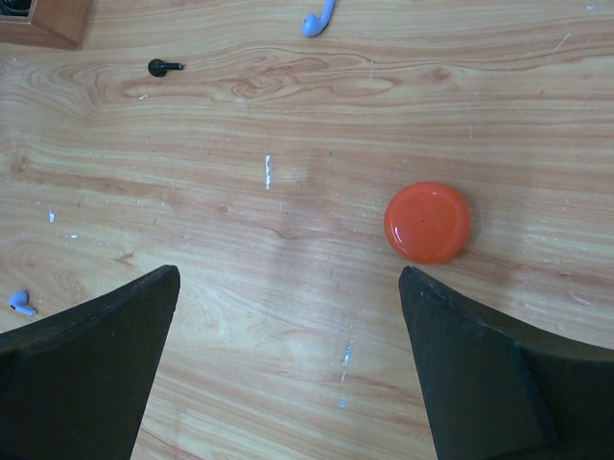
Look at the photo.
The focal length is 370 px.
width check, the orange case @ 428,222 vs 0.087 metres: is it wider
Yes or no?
no
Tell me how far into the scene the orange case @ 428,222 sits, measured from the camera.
roughly 21.4 centimetres
